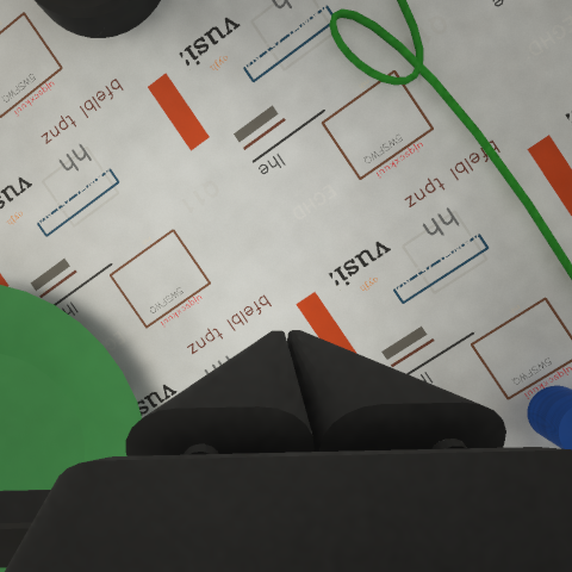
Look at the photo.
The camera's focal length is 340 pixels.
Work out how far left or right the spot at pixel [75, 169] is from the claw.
Left: 0.119 meters
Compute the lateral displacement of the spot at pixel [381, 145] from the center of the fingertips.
Right: 0.069 meters
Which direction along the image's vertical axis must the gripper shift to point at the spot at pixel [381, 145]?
Up
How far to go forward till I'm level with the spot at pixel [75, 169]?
Approximately 0.143 meters
